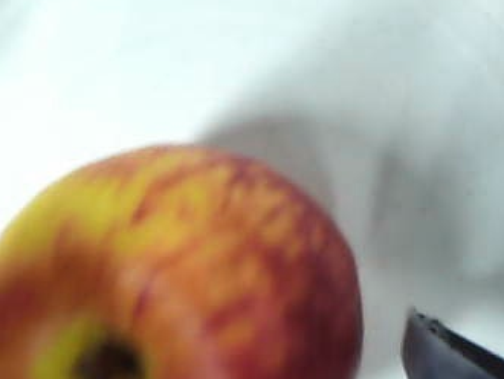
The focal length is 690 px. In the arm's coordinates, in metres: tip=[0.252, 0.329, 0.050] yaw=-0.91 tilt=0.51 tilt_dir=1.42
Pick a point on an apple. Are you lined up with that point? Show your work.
Apple: at (170, 335)
Going straight down, the gripper lands at: (181, 326)
Offset right in the picture ≈ 0.008 m
Offset up in the picture ≈ 0.004 m
Picture right, in the arm's axes = (cos(yaw), sin(yaw)) = (cos(-0.91), sin(-0.91)) = (0.614, -0.790)
Picture up, in the arm's axes = (-sin(yaw), cos(yaw)) = (0.790, 0.614)
Move = offset right · picture right + offset up · picture up = 0.008 · (0.614, -0.790) + 0.004 · (0.790, 0.614) = (0.008, -0.004) m
Goal = tip + move = (0.252, 0.329) + (0.008, -0.004) = (0.260, 0.325) m
Distance to move = √(0.008² + (-0.004)²) = 0.009 m
Lined up (within 0.02 m)? 0.009 < 0.02, so yes
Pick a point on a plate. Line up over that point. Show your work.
Plate: at (141, 12)
Going straight down, the gripper lands at: (181, 326)
Offset right in the picture ≈ -0.023 m
Offset up in the picture ≈ 0.070 m
Picture right, in the arm's axes = (cos(yaw), sin(yaw)) = (cos(-0.91), sin(-0.91)) = (0.614, -0.790)
Picture up, in the arm's axes = (-sin(yaw), cos(yaw)) = (0.790, 0.614)
Move = offset right · picture right + offset up · picture up = -0.023 · (0.614, -0.790) + 0.070 · (0.790, 0.614) = (0.041, 0.061) m
Goal = tip + move = (0.252, 0.329) + (0.041, 0.061) = (0.293, 0.390) m
Distance to move = √(0.041² + 0.061²) = 0.073 m
Lined up to begin with (within 0.02 m)? 0.073 ≥ 0.02, so no
